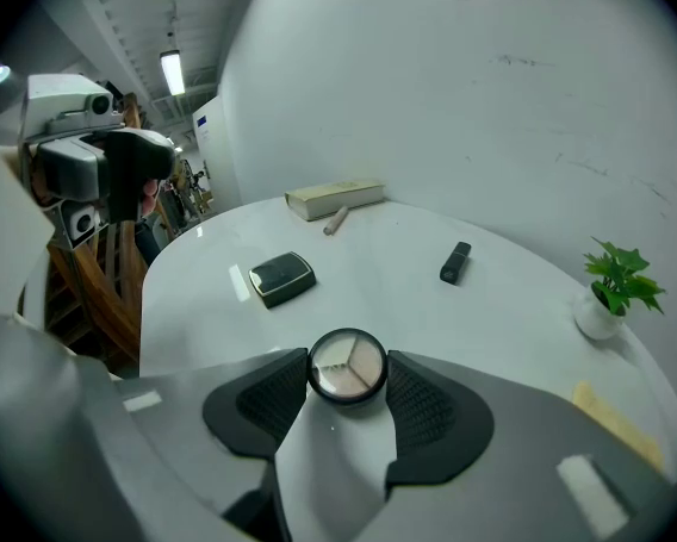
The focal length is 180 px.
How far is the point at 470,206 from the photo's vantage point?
0.970ft

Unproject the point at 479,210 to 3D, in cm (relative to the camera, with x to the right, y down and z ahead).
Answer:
(27.5, -11.9, 28.3)

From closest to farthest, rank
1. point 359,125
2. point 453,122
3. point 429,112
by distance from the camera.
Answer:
point 453,122 → point 429,112 → point 359,125

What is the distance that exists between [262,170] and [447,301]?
1.484m

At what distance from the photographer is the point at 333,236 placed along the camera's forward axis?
1.017 ft

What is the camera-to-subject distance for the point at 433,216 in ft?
1.145

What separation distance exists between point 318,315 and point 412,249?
0.168 metres

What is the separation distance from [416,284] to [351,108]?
1.714ft

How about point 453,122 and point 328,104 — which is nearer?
point 453,122

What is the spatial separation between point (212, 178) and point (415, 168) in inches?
135.10

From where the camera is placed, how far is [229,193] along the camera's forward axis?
2.584 m

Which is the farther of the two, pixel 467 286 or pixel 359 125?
pixel 359 125

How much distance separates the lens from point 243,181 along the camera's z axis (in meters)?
1.941

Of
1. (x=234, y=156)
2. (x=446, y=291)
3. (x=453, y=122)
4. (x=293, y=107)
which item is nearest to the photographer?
(x=446, y=291)

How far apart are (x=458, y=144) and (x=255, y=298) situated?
42.7 cm

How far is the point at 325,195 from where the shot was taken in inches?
14.39

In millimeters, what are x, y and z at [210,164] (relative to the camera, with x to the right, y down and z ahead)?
(-2137, -1721, 2389)

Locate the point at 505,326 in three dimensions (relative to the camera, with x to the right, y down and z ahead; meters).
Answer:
(0.159, 0.055, 0.129)

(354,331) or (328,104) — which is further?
(328,104)

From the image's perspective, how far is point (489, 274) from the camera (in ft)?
0.616

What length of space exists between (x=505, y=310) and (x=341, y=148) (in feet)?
1.949

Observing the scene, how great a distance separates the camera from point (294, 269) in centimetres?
20.6

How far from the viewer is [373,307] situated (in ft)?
0.571
